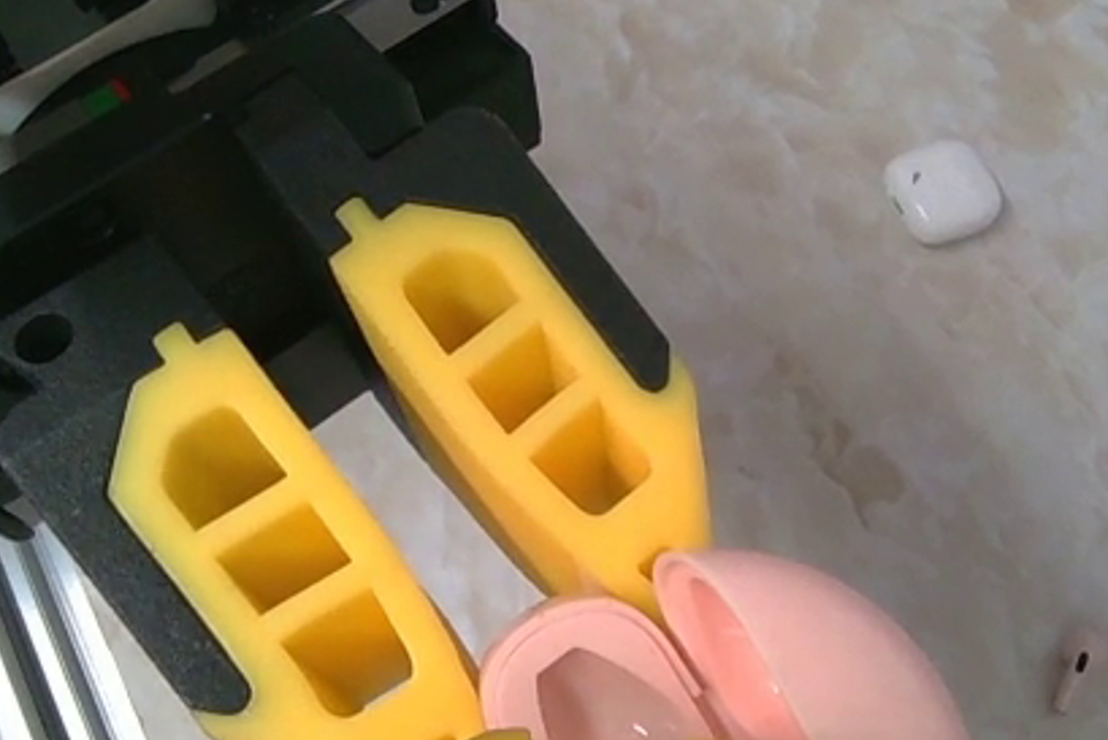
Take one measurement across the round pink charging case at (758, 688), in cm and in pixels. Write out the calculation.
Actual size ≈ 4.5 cm
Edge pixels: (490, 655), (957, 714)
Size in pixels = √((957 - 490)² + (714 - 655)²) = 471 px
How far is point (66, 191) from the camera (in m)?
0.112
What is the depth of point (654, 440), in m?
0.118
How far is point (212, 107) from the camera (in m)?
0.117
